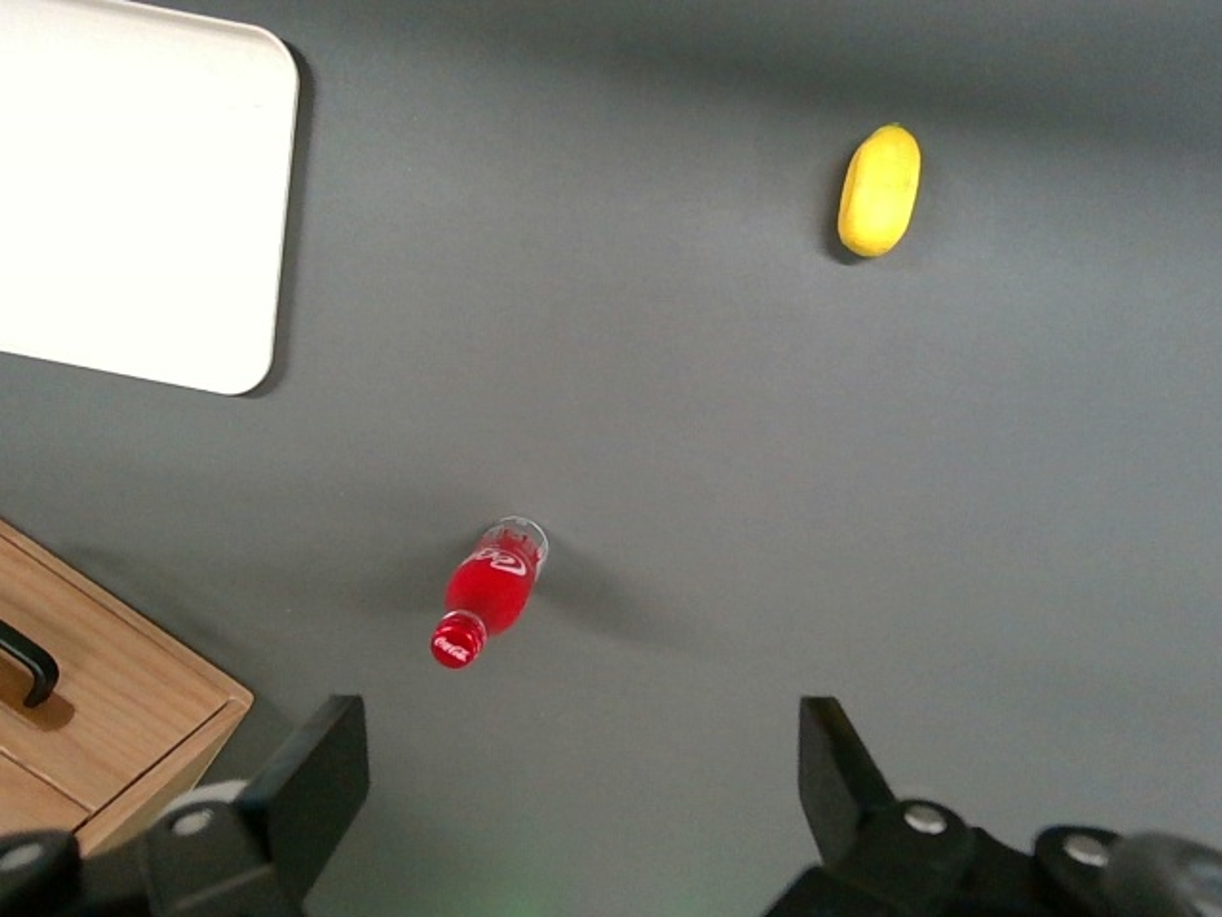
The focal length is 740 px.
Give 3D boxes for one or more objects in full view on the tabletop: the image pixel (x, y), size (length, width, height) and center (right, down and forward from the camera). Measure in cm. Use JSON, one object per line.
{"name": "red soda bottle", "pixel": [489, 591], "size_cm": [4.9, 4.6, 18.8], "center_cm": [-7.9, 8.2, 51.2]}

